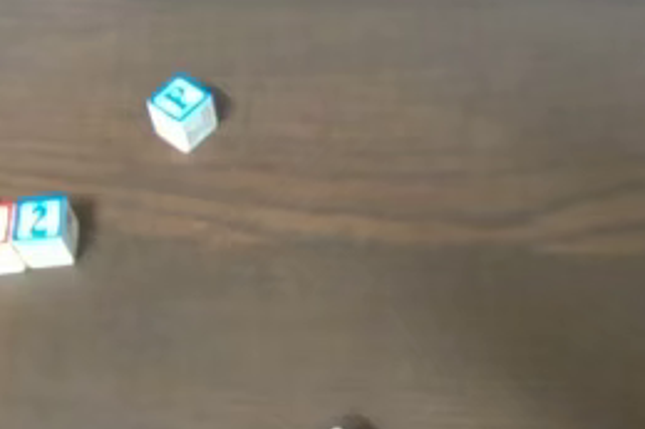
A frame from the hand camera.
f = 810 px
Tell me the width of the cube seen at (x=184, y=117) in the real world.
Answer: It's about 1.6in across.
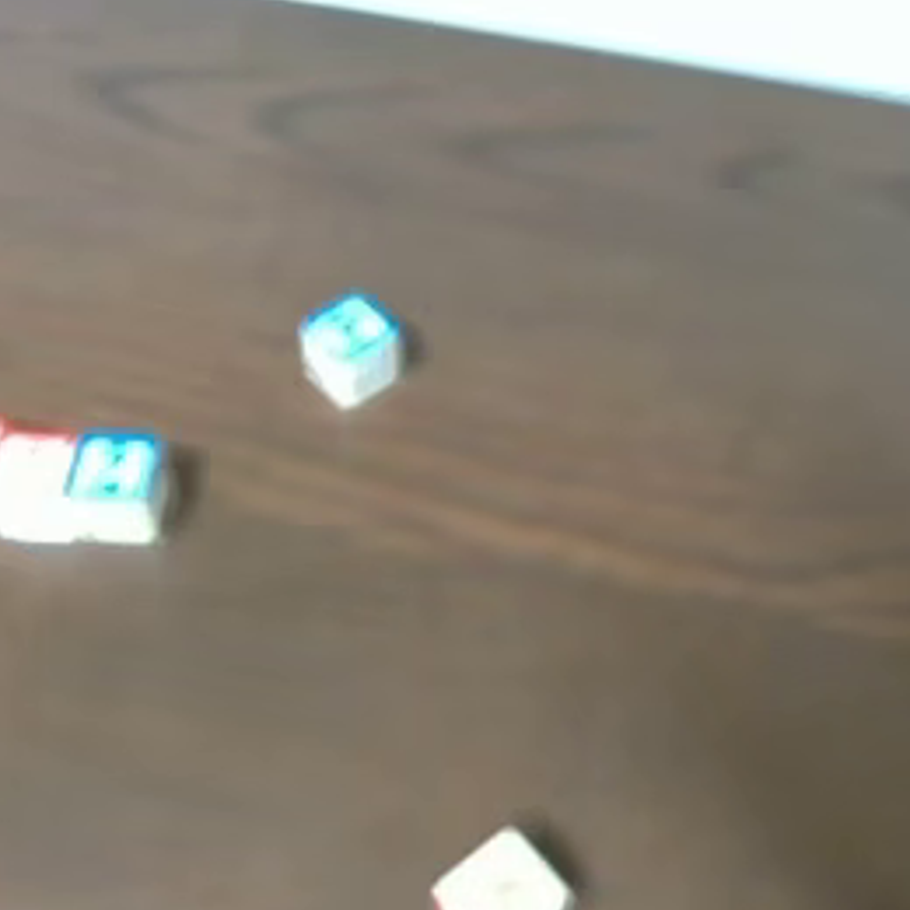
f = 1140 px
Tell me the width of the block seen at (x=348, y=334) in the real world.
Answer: It's about 1.6in across.
